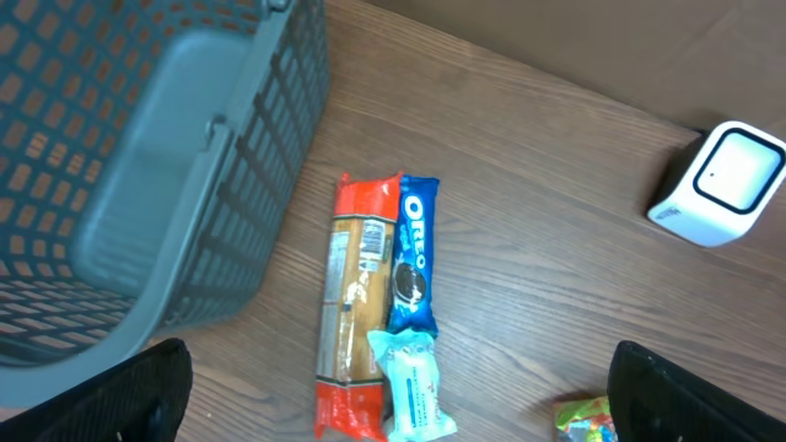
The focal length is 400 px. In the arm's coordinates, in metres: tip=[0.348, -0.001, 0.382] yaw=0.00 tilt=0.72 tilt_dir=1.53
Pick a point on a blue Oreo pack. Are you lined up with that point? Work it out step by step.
Blue Oreo pack: pixel (413, 244)
Where the gripper would land, going straight down: (380, 338)
Gap right in the picture ≈ 0.036 m
Gap up in the picture ≈ 0.105 m
Picture right, in the arm's axes = (cos(yaw), sin(yaw)) = (cos(0.00), sin(0.00)) = (1.000, 0.000)
Picture up, in the arm's axes = (-sin(yaw), cos(yaw)) = (0.000, 1.000)
Move = gap right × picture right + gap up × picture up = 0.036 × (1.000, 0.000) + 0.105 × (0.000, 1.000) = (0.036, 0.105) m
Target = tip + move = (0.348, -0.001) + (0.036, 0.105) = (0.384, 0.104) m
Distance to move = √(0.036² + 0.105²) = 0.111 m
Lined up (within 0.02 m)? 0.111 ≥ 0.02, so no
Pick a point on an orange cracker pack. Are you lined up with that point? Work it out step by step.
Orange cracker pack: pixel (356, 306)
Where the gripper would land, going straight down: (380, 338)
Gap right in the picture ≈ -0.026 m
Gap up in the picture ≈ 0.034 m
Picture right, in the arm's axes = (cos(yaw), sin(yaw)) = (cos(0.00), sin(0.00)) = (1.000, 0.000)
Picture up, in the arm's axes = (-sin(yaw), cos(yaw)) = (0.000, 1.000)
Move = gap right × picture right + gap up × picture up = -0.026 × (1.000, 0.000) + 0.034 × (0.000, 1.000) = (-0.026, 0.034) m
Target = tip + move = (0.348, -0.001) + (-0.026, 0.034) = (0.322, 0.033) m
Distance to move = √((-0.026)² + 0.034²) = 0.043 m
Lined up (within 0.02 m)? 0.043 ≥ 0.02, so no
